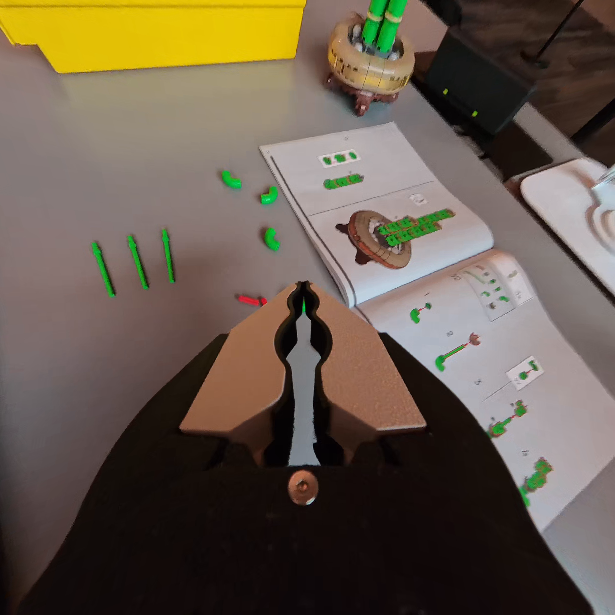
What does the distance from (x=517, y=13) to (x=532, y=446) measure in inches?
161.31

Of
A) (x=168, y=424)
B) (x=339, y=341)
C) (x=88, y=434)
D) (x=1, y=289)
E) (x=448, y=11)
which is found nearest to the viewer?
(x=168, y=424)

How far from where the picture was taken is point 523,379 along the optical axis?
216 millimetres

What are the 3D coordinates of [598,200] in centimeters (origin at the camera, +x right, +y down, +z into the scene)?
(35.7, -13.2, 31.7)

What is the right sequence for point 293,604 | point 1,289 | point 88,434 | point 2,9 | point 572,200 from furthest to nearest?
1. point 572,200
2. point 2,9
3. point 1,289
4. point 88,434
5. point 293,604

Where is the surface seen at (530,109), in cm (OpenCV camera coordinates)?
(33.7, -29.9, 38.9)

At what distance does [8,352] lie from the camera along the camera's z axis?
0.541 ft

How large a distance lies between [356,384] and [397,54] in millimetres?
396

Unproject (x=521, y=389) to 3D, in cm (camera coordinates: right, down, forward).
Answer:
(17.6, 6.8, 21.2)

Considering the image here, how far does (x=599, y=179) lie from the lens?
0.320 m

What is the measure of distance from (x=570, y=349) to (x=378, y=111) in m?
0.335

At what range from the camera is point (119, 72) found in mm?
276

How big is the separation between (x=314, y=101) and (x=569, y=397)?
0.398 metres

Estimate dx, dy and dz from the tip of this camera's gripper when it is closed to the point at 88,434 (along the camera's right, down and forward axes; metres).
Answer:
(-0.131, 0.090, 0.003)

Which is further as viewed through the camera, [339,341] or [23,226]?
[23,226]

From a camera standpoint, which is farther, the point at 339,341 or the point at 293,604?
the point at 339,341

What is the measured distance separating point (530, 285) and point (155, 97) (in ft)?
1.390

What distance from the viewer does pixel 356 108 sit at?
30.7 centimetres

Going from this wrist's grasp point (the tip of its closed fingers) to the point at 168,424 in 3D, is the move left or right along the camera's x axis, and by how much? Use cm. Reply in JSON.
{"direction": "left", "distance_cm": 3.4}

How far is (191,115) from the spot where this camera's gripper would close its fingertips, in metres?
0.251

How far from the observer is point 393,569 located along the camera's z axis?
0.041 m

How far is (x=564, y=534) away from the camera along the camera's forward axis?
0.578 feet

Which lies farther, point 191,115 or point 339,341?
point 191,115

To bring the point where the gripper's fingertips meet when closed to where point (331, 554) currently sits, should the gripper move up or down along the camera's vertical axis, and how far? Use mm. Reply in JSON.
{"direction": "down", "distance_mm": 53}

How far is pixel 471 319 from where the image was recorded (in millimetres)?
225

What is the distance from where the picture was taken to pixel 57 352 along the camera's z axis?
0.556 ft

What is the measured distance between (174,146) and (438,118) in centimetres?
32.7
